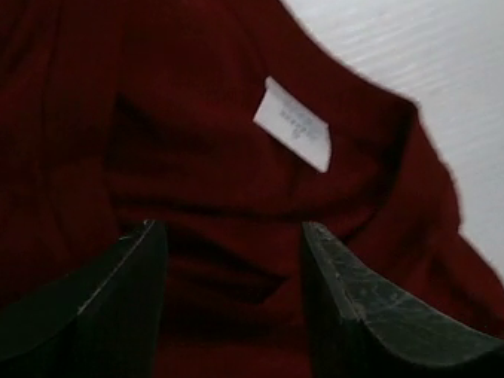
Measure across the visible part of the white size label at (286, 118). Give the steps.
Real span ≈ 3.2 cm
Edge pixels: (262, 99), (330, 154)
Span in the image = √((330 - 262)² + (154 - 99)²) = 87 px
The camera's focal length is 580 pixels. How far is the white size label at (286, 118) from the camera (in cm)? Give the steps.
Depth = focal length · real span / span in the image = 580 · 3.2 / 87 = 21.3 cm
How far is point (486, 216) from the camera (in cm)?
24.3
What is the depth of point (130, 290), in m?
0.111
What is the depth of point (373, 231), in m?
0.201
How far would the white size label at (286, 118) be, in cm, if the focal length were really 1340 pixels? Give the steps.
Depth = focal length · real span / span in the image = 1340 · 3.2 / 87 = 49.3 cm
